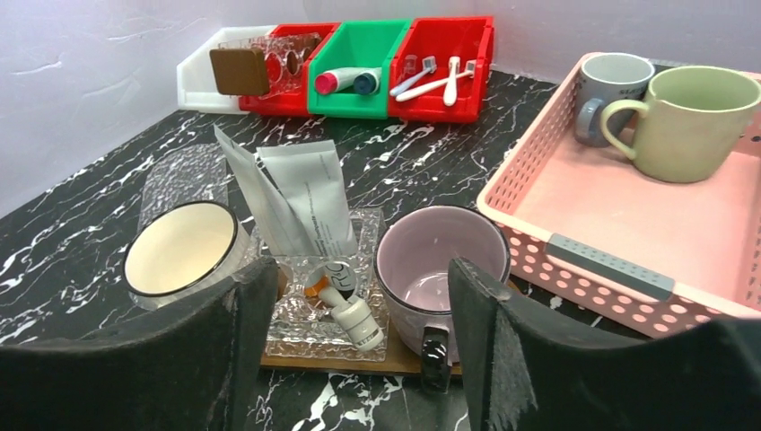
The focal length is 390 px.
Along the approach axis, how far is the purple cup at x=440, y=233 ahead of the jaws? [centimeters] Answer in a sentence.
Moving straight along its axis, the tool tip reaches the level of the purple cup at x=440, y=233 after 9.9 cm.
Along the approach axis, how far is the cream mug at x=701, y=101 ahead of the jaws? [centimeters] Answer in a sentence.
Moving straight along its axis, the tool tip reaches the level of the cream mug at x=701, y=101 after 25.5 cm.
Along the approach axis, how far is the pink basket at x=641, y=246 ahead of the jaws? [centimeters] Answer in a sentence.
Moving straight along its axis, the tool tip reaches the level of the pink basket at x=641, y=246 after 12.6 cm.
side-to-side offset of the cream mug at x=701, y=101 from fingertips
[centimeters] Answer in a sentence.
Laterally, the cream mug at x=701, y=101 lies away from the gripper tips by 33.5 cm to the right.
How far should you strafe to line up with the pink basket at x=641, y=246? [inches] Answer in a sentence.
The off-center distance of the pink basket at x=641, y=246 from the gripper centerline is 9.9 in to the right.
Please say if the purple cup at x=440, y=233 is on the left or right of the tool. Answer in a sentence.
With respect to the fingers, the purple cup at x=440, y=233 is located on the right.
